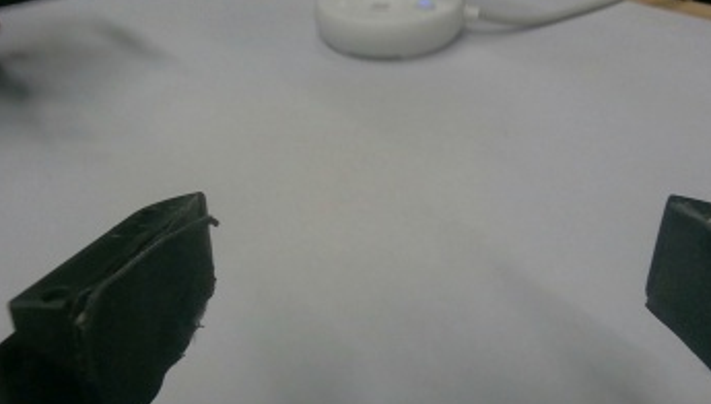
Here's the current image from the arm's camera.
What is the depth value of the tiny light located at (x=421, y=1) (m)?
=> 0.319
I wonder if the spot at pixel (x=594, y=221) is further away from the camera than the spot at pixel (x=382, y=13). (yes/no)
=> no
How far away from the viewer does the spot at pixel (x=334, y=60) sit (m)?
=> 0.330
the depth at the spot at pixel (x=266, y=182) (m)?
=> 0.236
Using depth, how far is the tiny light located at (x=421, y=1) from the spot at pixel (x=382, y=13) (m)?
=> 0.032
Let me know the depth of the spot at pixel (x=376, y=400). (in m)
=> 0.152
How far does the spot at pixel (x=392, y=242) lie from the point of view of this shot (m)?
=> 0.200
